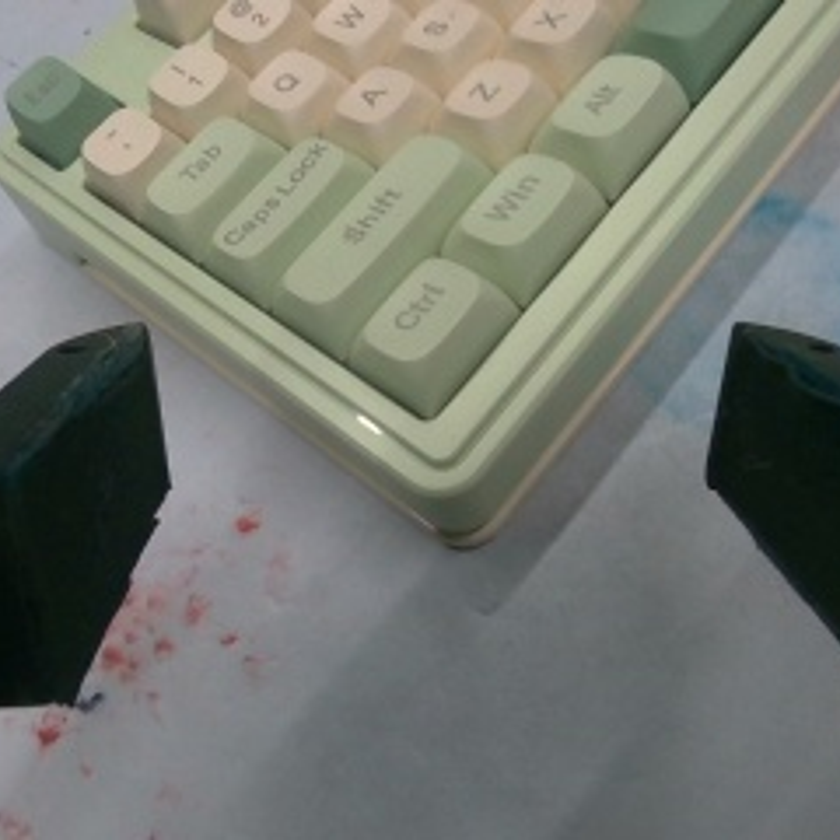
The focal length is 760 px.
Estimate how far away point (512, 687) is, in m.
0.115
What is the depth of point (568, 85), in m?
0.130
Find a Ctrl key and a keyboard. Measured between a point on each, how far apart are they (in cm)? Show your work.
Ctrl key: pixel (432, 334), depth ≈ 11.2 cm
Keyboard: pixel (407, 197), depth ≈ 12.4 cm
Difference across the image ≈ 2.4 cm
Depth difference = 12.4 - 11.2 = 1.2 cm
Total distance = sqrt(difference across the image^2 + depth difference^2) = sqrt(2.4^2 + 1.2^2) = 2.7 cm
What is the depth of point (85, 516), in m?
0.083
